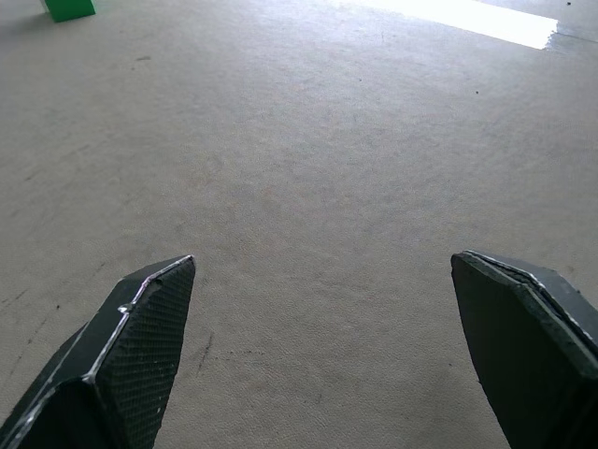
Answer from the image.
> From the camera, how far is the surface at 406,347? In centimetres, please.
The camera is 10.8 cm from the surface at 406,347.
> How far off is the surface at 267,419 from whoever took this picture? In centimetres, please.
I'd estimate 9.7 cm.
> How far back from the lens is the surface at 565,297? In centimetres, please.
About 6.5 cm from the camera.
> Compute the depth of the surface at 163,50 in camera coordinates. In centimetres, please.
The depth is 24.7 cm.
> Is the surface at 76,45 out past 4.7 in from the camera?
Yep.
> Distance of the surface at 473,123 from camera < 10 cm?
Nope.
